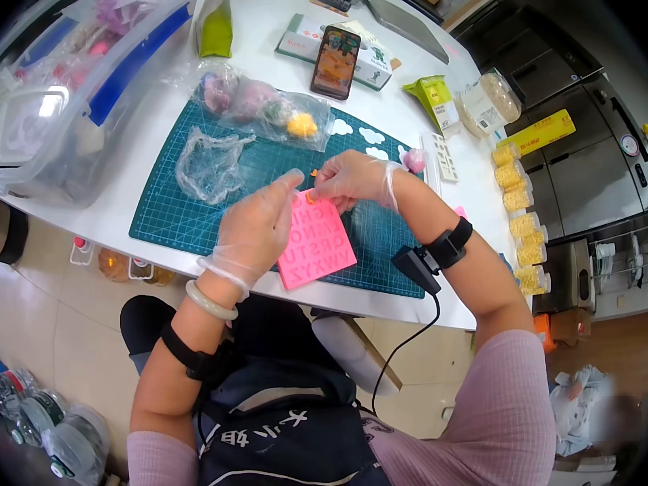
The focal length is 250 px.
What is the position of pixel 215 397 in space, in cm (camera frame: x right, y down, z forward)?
(-20.1, 29.0, 36.9)

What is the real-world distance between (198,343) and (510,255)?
0.83 metres

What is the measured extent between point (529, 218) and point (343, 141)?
647 mm

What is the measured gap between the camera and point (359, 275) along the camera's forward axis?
1.142 feet

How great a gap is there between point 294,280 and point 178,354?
0.17 metres

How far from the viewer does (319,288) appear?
0.32 meters

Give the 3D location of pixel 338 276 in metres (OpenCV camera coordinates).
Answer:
(0.020, 0.046, 0.334)

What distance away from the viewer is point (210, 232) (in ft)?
0.91

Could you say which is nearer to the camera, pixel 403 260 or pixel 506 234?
pixel 403 260

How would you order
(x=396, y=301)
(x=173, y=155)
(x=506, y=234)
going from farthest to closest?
(x=506, y=234) → (x=396, y=301) → (x=173, y=155)

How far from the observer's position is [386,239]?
0.39 meters

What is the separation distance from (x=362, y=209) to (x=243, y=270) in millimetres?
213

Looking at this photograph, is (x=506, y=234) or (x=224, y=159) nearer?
(x=224, y=159)

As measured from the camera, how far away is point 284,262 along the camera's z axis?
0.988 ft

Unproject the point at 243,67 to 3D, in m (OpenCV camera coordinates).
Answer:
(-0.143, -0.321, 0.353)

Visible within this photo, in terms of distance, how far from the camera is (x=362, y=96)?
0.46 metres

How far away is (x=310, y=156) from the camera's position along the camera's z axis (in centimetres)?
35.9

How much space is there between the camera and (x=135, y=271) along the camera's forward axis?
68.1 cm

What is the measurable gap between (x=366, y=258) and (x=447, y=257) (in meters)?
0.13

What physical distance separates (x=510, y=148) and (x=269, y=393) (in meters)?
0.99

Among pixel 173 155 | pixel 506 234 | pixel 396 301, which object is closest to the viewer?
pixel 173 155

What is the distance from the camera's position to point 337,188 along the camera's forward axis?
0.30 meters

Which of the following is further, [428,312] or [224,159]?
[428,312]
